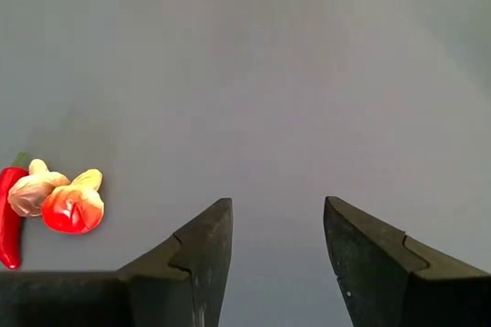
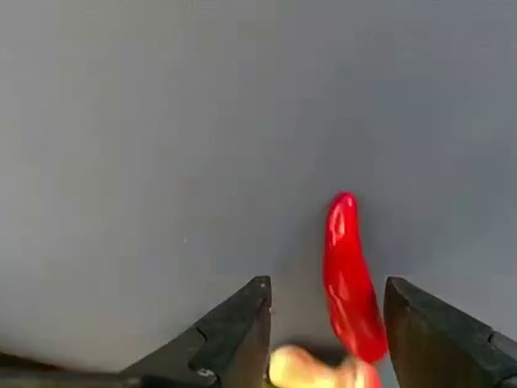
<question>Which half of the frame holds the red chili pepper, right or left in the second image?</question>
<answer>Right.</answer>
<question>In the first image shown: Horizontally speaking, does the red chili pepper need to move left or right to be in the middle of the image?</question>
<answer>Right.</answer>
